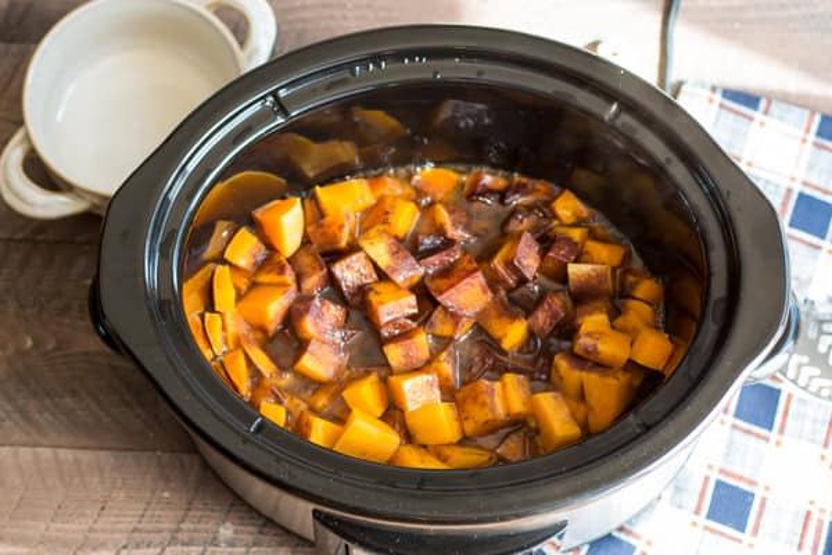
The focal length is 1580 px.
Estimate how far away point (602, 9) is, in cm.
88.9
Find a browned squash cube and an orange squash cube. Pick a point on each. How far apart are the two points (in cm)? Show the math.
Browned squash cube: pixel (391, 257), depth ≈ 75.1 cm
Orange squash cube: pixel (368, 439), depth ≈ 69.2 cm
Gap in the image plane ≈ 8.1 cm
Depth gap = 75.1 - 69.2 = 5.9 cm
Total distance = sqrt(gap in the image plane^2 + depth gap^2) = sqrt(8.1^2 + 5.9^2) = 10.0 cm
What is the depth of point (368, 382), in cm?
71.9
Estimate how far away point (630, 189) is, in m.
0.744
